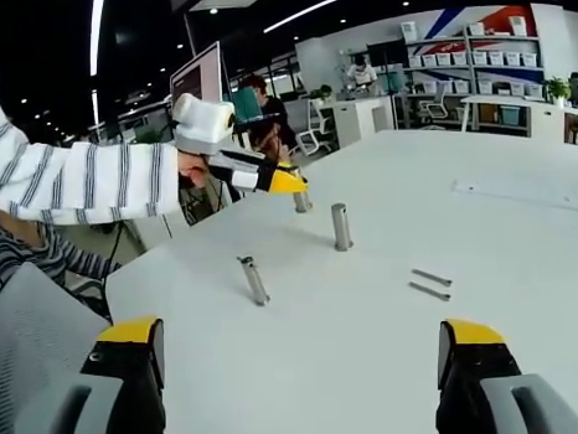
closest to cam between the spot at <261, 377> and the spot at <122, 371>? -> the spot at <122, 371>
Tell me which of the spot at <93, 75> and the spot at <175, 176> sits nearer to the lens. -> the spot at <175, 176>
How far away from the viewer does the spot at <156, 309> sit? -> roughly 323 mm
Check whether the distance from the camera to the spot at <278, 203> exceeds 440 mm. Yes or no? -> yes
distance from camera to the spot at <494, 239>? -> roughly 284 mm
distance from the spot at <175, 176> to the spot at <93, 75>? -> roughly 5232 mm
